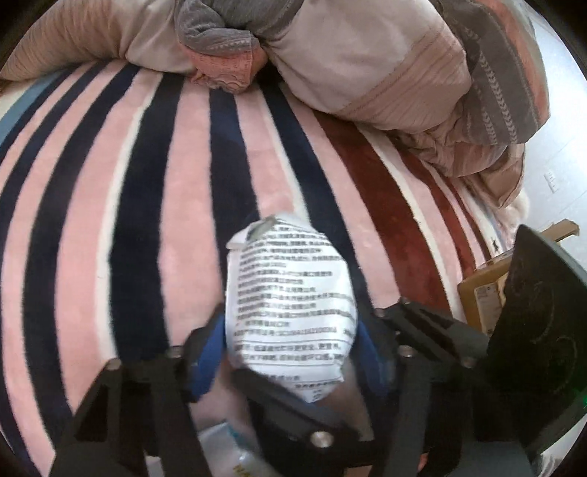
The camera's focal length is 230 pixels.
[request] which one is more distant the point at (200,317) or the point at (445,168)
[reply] The point at (445,168).
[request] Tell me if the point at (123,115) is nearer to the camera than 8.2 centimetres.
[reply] No.
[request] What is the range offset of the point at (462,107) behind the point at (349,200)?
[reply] 6.1 centimetres.
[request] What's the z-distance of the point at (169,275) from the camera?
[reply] 10.8 centimetres.
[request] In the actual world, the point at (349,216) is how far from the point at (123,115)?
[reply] 23.1 centimetres.
